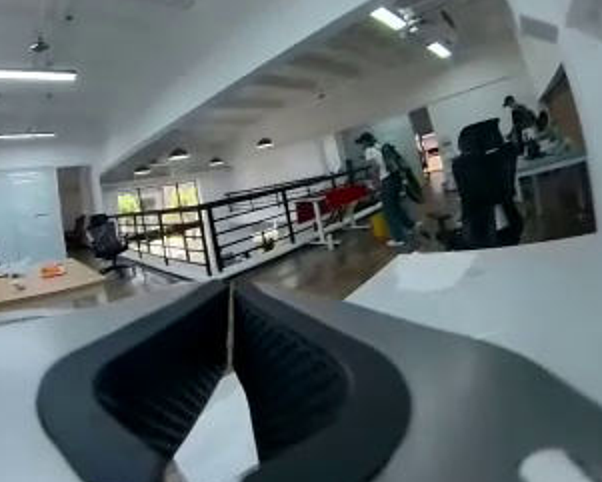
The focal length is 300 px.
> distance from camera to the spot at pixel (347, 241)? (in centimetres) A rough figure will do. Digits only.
480
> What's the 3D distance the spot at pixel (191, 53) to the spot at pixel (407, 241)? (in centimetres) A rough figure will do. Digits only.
363
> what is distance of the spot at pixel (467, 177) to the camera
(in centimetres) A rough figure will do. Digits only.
189
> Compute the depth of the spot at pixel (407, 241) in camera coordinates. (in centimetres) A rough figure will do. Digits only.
411
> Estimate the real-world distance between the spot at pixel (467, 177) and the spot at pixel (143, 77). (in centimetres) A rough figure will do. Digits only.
453
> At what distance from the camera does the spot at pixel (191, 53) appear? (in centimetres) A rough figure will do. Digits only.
286
